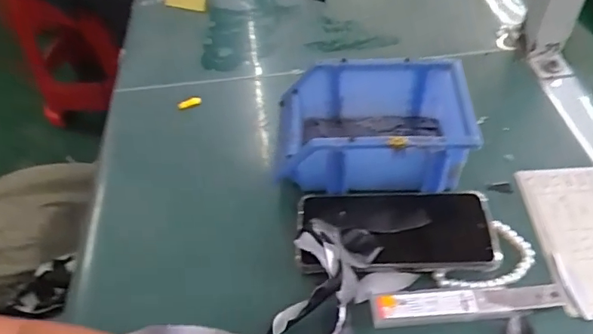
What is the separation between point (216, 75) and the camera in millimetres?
627

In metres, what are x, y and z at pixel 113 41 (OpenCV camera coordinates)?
(-0.495, -0.340, 1.333)

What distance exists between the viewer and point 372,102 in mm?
534

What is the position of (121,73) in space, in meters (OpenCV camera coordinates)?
(-0.224, -0.119, 0.632)

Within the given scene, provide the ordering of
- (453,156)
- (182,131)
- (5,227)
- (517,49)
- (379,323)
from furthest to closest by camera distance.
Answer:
(5,227), (517,49), (182,131), (453,156), (379,323)

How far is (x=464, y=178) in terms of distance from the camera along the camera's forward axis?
0.48 meters

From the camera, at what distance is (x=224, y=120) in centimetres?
56.1

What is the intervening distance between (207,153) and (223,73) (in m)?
0.13

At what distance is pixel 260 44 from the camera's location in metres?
0.67

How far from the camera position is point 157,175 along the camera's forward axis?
552 mm

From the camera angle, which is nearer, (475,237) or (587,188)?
(475,237)

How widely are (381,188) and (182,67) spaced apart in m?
0.33

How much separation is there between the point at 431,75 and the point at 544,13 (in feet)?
0.59

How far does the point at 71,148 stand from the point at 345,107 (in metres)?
1.53

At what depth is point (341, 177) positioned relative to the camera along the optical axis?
457 mm

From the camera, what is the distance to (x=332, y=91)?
52.6 centimetres

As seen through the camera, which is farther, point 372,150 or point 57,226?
point 57,226

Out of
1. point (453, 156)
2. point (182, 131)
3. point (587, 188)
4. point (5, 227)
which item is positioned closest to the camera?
point (453, 156)

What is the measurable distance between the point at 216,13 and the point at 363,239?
0.46 m

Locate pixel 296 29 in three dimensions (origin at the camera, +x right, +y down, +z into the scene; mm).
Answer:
(-1, -192, 688)

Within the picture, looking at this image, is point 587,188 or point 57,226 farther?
point 57,226

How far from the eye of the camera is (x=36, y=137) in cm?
182.4

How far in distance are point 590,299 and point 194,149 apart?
407mm
